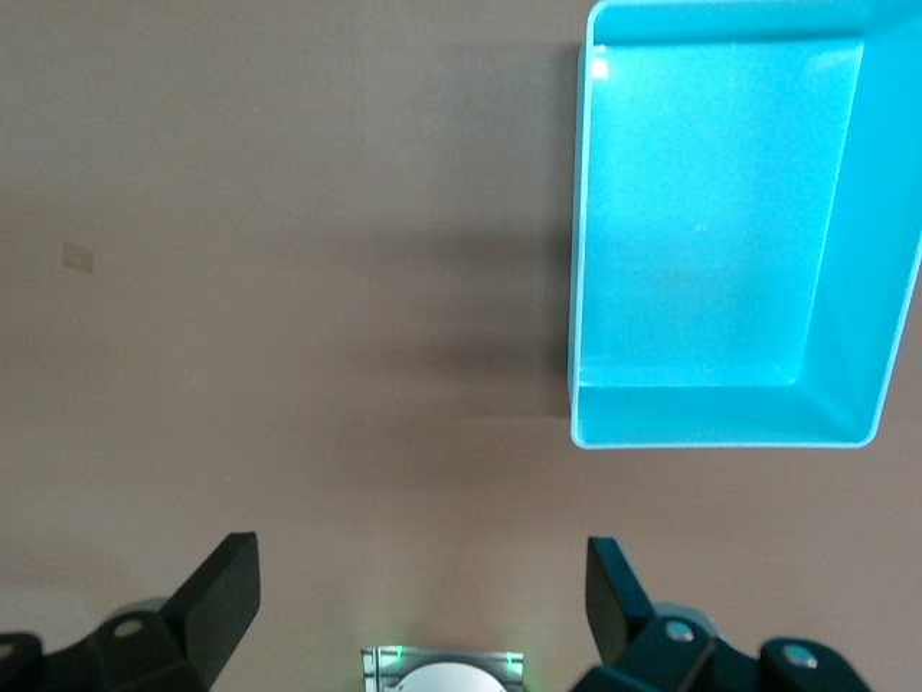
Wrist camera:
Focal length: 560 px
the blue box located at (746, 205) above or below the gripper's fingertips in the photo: Above
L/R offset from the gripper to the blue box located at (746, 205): Right by 10 inches
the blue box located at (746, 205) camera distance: 19 inches
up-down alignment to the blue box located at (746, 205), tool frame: Up by 6 inches
